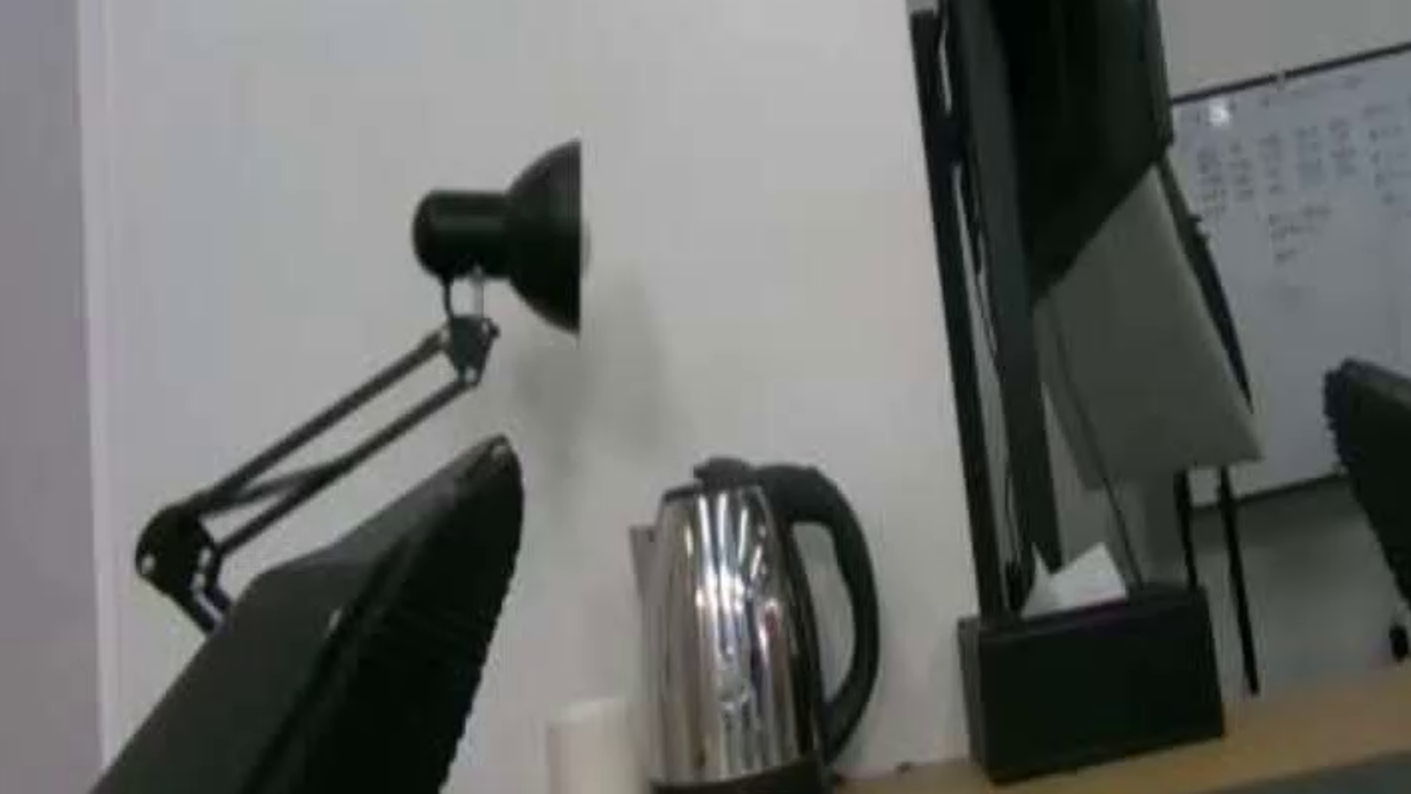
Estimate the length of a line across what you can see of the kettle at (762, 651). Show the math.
Actual span ~ 19.8 cm
Endpoints: (647, 660), (878, 643)
Span in pixels = sqrt((878 - 647)**2 + (660 - 643)**2) = 232 px
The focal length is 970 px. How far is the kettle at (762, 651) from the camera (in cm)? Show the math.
Depth = focal length * actual span / span in pixels = 970 * 19.8 / 232 = 82.8 cm
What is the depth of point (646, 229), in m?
0.948
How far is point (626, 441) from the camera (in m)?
0.927
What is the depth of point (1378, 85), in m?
2.760
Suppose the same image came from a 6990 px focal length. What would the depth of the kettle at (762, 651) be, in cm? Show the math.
Depth = focal length * actual span / span in pixels = 6990 * 19.8 / 232 = 596.6 cm
